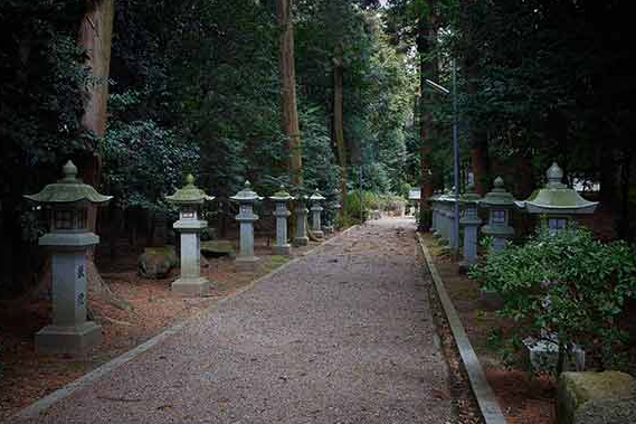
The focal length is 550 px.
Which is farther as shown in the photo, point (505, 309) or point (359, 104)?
point (359, 104)

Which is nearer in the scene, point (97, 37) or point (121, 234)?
point (97, 37)

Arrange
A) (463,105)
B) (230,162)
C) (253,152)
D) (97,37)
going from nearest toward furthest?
(97,37)
(463,105)
(230,162)
(253,152)

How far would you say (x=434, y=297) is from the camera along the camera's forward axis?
994cm

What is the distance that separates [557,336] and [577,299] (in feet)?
1.10

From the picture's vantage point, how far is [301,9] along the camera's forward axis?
79.8 ft

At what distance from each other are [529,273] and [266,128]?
1295 centimetres

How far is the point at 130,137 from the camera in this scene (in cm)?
938

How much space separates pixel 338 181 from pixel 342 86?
24.3 feet

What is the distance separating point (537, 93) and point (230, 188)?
31.2ft

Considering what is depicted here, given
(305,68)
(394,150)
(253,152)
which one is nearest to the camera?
(253,152)

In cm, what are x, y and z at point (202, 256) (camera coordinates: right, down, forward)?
(-311, 121, 1476)

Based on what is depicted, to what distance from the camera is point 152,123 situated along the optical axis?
388 inches

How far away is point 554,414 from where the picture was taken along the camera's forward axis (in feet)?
12.8

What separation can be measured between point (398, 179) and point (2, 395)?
50387 millimetres

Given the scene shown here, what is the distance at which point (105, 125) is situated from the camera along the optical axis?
28.8 feet

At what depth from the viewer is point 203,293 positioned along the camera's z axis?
985cm

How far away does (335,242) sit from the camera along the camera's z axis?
21395 millimetres

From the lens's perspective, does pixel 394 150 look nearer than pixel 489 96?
No

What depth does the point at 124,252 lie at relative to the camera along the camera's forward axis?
16296 mm

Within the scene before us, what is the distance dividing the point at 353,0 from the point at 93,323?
69.1ft

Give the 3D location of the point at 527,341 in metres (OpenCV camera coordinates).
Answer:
(1.94, 1.21, 5.08)

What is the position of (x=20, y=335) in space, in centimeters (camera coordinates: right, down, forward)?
(-361, 149, 662)
